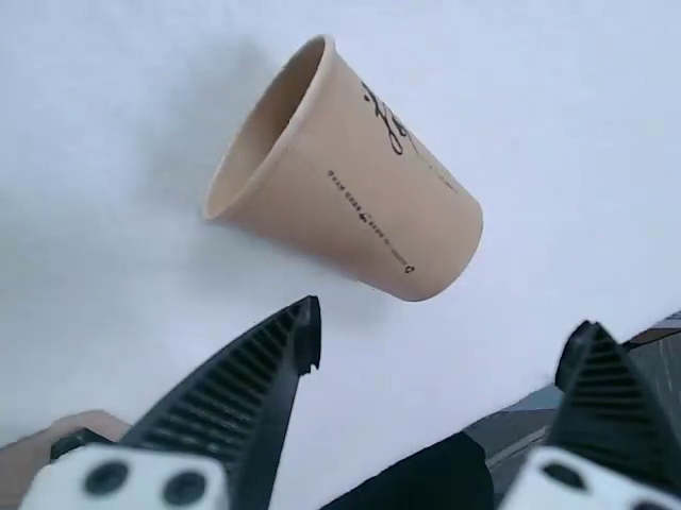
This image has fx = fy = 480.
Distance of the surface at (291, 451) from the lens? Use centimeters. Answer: 23.3
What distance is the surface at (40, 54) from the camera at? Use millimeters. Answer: 178
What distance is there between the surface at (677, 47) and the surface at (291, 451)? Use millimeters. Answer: 288
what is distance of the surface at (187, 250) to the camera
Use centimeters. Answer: 20.3
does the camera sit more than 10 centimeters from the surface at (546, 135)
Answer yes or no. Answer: yes
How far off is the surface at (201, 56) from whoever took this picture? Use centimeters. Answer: 19.3
